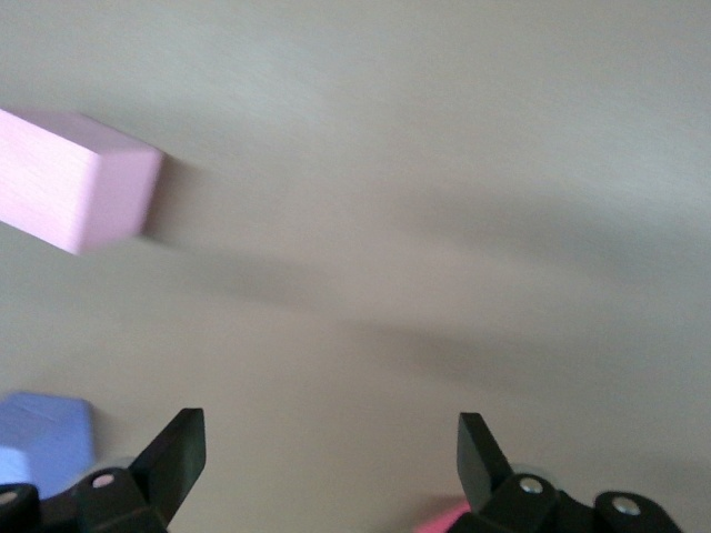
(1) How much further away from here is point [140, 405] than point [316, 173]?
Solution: 2.3 inches.
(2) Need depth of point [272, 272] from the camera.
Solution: 11.4 inches.
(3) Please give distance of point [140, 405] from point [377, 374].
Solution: 7.3 inches.
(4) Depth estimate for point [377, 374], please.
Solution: 12.0 inches.
